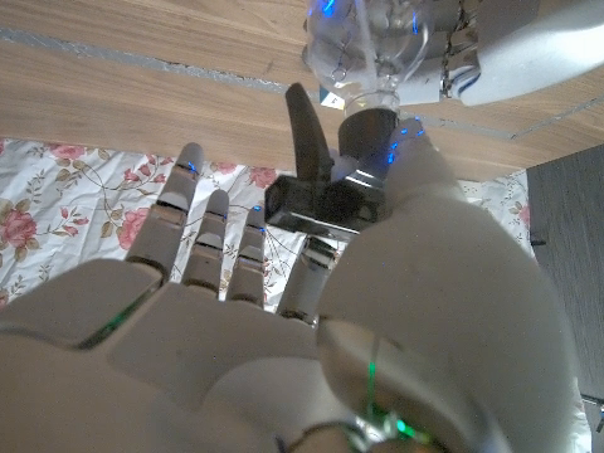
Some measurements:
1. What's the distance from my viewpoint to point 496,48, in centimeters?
It's about 15.0cm away.
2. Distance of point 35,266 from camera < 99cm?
yes
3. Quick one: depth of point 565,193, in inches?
The camera is 62.7in from point 565,193.
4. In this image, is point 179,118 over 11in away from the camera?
yes
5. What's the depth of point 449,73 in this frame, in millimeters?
Roughly 168mm from the viewpoint.
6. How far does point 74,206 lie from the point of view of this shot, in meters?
It's roughly 0.476m from the lens.
